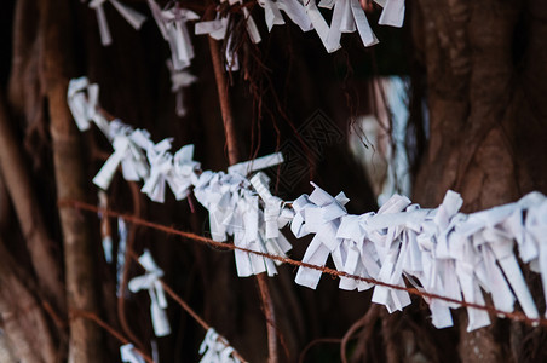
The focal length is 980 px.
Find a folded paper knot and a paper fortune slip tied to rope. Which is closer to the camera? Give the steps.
Folded paper knot: at (323, 229), depth ≈ 81.2 cm
Paper fortune slip tied to rope: at (153, 292), depth ≈ 117.2 cm
Depths: 81.2 < 117.2
Answer: folded paper knot
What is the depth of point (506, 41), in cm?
109.3
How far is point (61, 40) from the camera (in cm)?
127.2
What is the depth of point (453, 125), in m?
1.12
